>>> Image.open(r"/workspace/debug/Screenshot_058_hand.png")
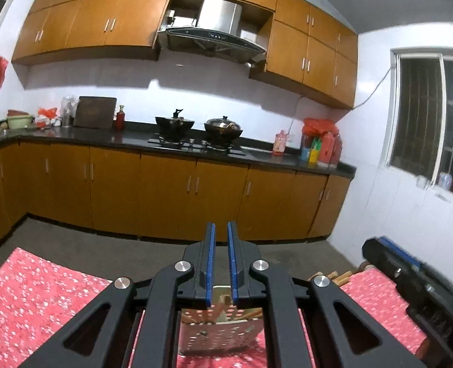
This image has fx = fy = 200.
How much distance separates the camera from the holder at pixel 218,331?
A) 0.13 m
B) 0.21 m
B) 0.21 m
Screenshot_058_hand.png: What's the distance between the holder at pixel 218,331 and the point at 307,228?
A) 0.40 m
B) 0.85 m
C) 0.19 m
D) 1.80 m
D) 1.80 m
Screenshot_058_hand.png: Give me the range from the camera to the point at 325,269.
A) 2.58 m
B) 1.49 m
B) 1.49 m
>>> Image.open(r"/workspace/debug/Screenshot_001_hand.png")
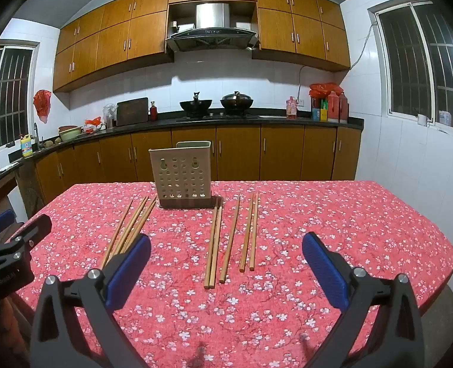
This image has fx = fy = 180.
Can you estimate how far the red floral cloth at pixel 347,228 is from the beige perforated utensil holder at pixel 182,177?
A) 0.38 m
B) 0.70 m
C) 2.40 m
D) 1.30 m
A) 0.38 m
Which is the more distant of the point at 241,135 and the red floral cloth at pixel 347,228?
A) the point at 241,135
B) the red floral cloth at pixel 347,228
A) the point at 241,135
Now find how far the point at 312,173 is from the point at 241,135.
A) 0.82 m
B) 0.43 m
A) 0.82 m
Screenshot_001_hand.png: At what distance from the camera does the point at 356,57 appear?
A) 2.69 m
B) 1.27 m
B) 1.27 m
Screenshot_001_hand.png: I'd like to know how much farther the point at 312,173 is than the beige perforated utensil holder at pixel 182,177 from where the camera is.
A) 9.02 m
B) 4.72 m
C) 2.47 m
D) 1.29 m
D) 1.29 m
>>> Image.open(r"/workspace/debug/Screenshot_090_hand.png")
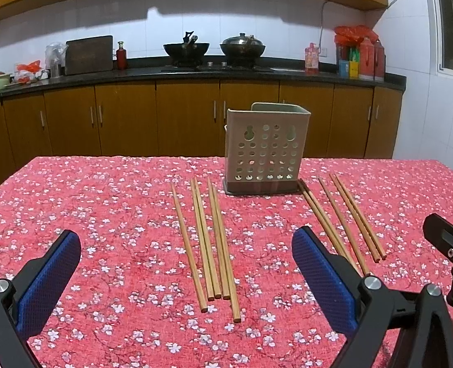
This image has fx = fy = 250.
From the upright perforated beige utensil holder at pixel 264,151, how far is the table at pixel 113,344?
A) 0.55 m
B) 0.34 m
B) 0.34 m
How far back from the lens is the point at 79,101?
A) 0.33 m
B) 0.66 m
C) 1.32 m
C) 1.32 m
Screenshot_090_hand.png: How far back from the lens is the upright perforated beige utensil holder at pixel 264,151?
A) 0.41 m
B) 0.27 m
A) 0.41 m
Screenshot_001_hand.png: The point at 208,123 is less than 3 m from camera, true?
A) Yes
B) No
A) Yes
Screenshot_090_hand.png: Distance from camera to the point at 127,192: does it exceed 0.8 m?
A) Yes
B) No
B) No
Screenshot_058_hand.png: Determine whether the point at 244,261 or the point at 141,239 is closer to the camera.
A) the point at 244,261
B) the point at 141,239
A) the point at 244,261
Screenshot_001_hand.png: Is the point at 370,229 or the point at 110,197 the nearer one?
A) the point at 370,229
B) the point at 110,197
A) the point at 370,229
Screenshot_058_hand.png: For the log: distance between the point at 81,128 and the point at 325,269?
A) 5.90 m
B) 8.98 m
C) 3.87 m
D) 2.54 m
D) 2.54 m
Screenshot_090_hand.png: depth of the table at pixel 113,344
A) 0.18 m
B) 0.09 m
A) 0.18 m
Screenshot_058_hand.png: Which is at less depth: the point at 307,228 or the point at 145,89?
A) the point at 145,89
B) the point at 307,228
A) the point at 145,89
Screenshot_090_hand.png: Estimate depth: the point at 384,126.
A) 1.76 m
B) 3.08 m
A) 1.76 m
